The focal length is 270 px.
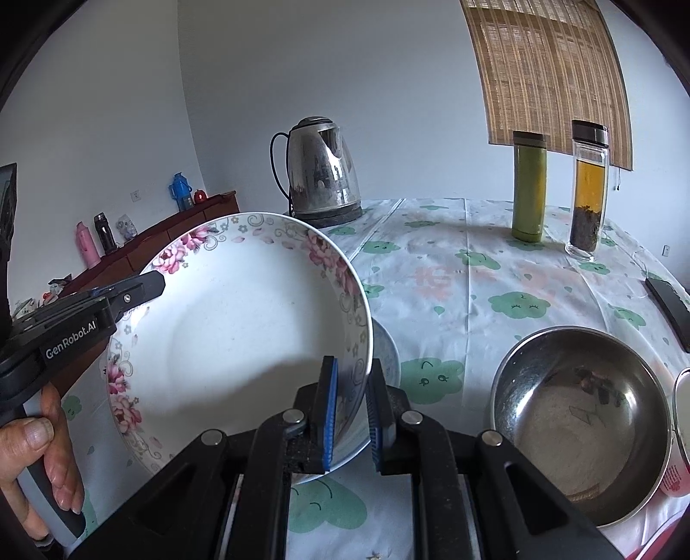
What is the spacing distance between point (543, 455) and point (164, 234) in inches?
85.29

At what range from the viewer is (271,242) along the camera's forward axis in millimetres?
169

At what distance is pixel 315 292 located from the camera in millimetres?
157

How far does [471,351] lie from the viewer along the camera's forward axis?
0.203 m

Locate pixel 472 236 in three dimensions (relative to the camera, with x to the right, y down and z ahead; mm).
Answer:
(207, -99, 397)

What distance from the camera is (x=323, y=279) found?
155mm

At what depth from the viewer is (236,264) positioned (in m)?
0.175

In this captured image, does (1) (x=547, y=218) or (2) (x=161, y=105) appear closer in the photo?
(1) (x=547, y=218)

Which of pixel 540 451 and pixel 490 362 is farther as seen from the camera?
pixel 490 362

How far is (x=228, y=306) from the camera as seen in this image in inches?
6.56

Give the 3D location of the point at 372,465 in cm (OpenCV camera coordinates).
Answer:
(1.5, 10.5, 14.0)

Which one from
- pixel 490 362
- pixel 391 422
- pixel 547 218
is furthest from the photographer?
pixel 547 218

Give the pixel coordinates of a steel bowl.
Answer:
(581, 426)

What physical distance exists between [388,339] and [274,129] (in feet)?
6.904

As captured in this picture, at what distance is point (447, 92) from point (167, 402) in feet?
5.992

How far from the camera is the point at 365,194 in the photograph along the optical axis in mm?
1788

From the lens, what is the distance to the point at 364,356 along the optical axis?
0.378ft

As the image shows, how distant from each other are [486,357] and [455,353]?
0.091 ft
